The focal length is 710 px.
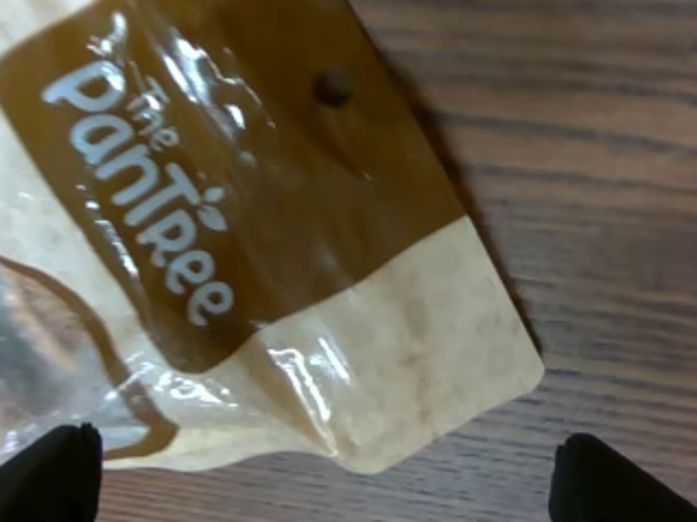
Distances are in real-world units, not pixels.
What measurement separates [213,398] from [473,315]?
5.6 cm

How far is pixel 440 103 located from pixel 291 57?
0.101ft

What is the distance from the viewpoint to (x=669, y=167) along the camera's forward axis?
13.7 centimetres

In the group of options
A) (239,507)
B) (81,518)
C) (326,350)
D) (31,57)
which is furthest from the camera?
(239,507)

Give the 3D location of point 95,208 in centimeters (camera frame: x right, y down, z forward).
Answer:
(-4.7, -1.0, 12.9)

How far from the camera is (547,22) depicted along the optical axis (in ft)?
0.424

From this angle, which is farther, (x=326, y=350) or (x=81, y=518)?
(x=326, y=350)

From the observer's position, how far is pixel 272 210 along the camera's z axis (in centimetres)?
13.5

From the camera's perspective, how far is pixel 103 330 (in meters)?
0.140

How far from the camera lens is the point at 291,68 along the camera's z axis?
0.426 ft

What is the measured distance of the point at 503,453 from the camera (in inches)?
6.73

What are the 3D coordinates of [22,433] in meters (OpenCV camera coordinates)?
(-0.074, 0.039, 0.162)

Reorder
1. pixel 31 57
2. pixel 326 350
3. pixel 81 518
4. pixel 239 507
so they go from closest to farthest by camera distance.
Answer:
1. pixel 81 518
2. pixel 31 57
3. pixel 326 350
4. pixel 239 507

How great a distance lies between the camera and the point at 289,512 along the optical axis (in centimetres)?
18.9

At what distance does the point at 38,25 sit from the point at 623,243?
120 mm

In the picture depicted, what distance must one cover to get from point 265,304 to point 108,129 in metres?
0.045

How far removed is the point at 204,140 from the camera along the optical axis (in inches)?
5.08

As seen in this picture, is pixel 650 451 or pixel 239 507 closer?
pixel 650 451

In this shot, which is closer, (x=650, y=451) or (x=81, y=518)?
(x=81, y=518)

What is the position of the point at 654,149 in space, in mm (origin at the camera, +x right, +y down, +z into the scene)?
(59, -22, 136)

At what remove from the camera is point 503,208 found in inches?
5.73

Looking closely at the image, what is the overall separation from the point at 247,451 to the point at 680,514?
0.118 m

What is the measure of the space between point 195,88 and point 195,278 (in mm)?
36
